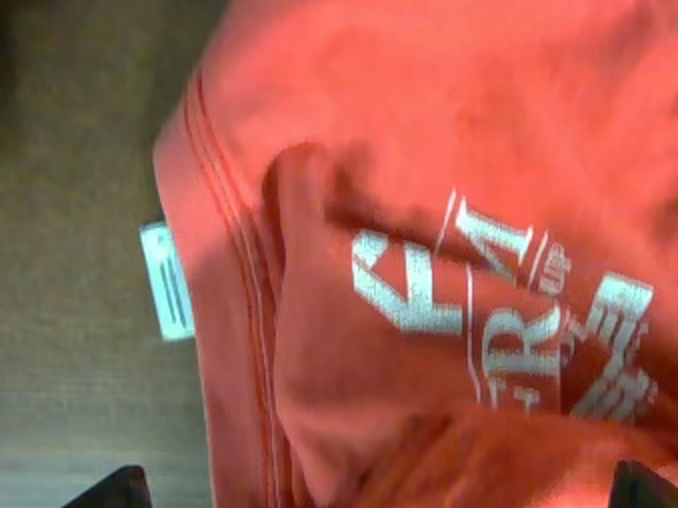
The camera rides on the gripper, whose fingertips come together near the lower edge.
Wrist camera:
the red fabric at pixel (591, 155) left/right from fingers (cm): right by 6.0
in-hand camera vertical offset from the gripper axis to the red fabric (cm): up by 1.9
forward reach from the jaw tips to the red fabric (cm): 11.5
